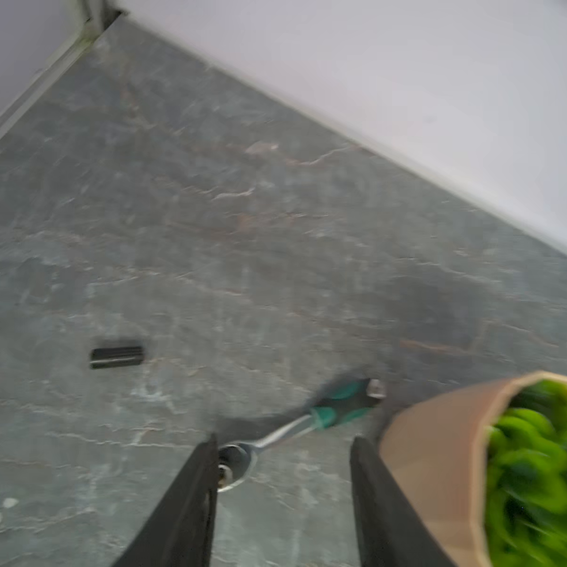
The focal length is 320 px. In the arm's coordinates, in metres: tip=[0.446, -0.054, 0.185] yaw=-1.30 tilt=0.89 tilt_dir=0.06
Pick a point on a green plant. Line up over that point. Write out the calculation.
Green plant: pixel (565, 511)
Going straight down, the gripper lands at: (219, 440)
Gap right in the picture: about 0.158 m
Gap up in the picture: about -0.028 m
Picture right, in the arm's axes = (cos(yaw), sin(yaw)) = (cos(-1.30), sin(-1.30)) = (0.267, -0.964)
Picture up, in the arm's axes = (-sin(yaw), cos(yaw)) = (0.964, 0.267)
Move = gap right * picture right + gap up * picture up = 0.158 * (0.267, -0.964) + (-0.028) * (0.964, 0.267) = (0.015, -0.160) m
Goal = tip + move = (0.446, -0.054) + (0.015, -0.160) = (0.461, -0.214) m
Length of the move = sqrt(0.015^2 + (-0.160)^2) = 0.161 m
Lined up already (within 0.02 m)? 0.161 >= 0.02, so no
